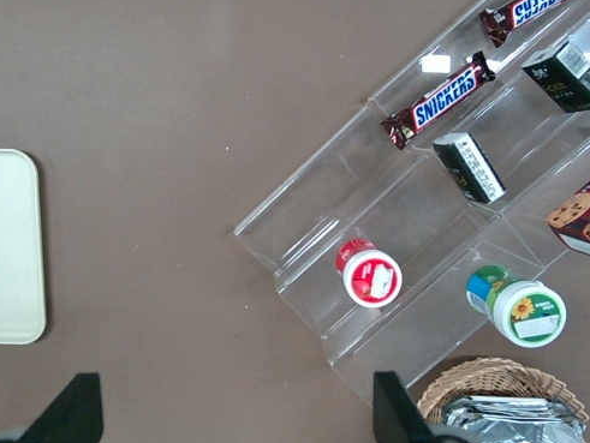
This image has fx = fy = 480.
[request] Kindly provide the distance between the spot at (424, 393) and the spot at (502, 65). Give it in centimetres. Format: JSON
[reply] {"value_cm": 42.2}
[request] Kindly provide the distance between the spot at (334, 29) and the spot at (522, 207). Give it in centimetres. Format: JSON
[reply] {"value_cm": 29.9}
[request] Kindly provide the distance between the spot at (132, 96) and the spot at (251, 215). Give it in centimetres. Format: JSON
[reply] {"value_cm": 20.9}
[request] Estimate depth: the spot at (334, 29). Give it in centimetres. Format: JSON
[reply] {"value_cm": 57.4}
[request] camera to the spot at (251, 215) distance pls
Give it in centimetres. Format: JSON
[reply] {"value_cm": 60.1}
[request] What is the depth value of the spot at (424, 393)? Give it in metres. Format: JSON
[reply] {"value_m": 0.647}
